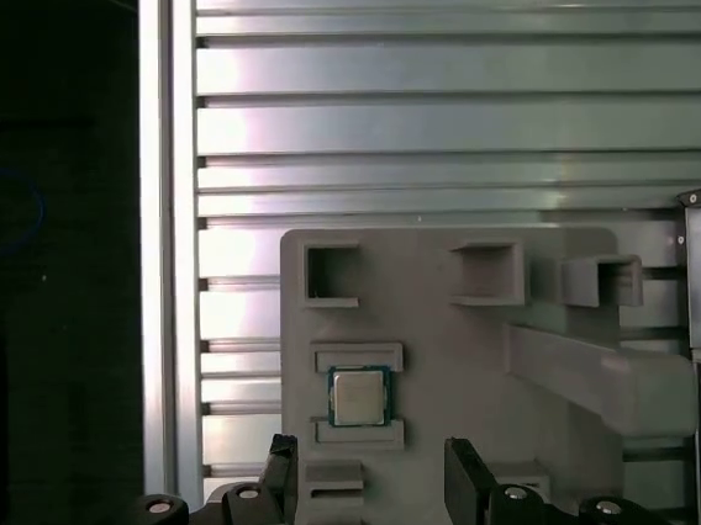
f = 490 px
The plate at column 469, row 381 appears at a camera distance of 311 millimeters.
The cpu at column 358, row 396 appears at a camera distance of 294 millimeters.
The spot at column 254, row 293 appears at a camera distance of 314 millimeters.
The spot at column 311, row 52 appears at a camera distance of 320 millimeters.
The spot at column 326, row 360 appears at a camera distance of 299 millimeters.
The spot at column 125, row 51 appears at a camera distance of 1161 millimeters.
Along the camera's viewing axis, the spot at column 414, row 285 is 311 millimeters out.
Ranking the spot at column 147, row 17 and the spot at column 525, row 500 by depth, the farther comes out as the spot at column 147, row 17.
